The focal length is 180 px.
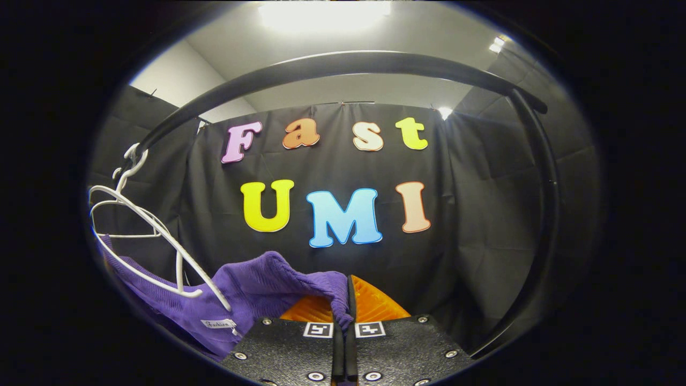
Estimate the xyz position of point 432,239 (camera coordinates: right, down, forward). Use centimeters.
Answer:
(49.9, 27.2, 86.3)

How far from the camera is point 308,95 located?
2.356 meters

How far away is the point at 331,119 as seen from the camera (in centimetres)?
102.6

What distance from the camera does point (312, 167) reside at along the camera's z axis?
947 mm

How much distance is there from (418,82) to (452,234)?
2.565 m

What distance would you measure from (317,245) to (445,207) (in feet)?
2.505

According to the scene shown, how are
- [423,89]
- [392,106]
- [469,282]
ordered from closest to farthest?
[469,282] → [392,106] → [423,89]

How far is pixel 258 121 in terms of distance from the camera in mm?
996

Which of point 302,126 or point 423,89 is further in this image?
point 423,89

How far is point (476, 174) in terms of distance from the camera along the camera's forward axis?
71.0 centimetres

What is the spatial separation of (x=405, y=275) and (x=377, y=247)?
10.16 inches

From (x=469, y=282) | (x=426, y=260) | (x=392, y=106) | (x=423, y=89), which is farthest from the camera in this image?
(x=423, y=89)

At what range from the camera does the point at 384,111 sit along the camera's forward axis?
1058 mm

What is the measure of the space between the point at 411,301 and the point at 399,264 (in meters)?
0.318

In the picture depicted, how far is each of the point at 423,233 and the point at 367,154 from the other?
605 millimetres

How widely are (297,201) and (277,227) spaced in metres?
0.193

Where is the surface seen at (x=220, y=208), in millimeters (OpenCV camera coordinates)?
(-758, 78, 854)

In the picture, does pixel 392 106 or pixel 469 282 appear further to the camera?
pixel 392 106

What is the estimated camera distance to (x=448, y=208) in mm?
874

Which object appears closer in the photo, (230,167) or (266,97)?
(230,167)

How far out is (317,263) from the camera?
83.6 cm

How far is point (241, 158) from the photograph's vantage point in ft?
3.049

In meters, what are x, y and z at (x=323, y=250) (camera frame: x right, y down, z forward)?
(-0.108, 0.312, 0.852)
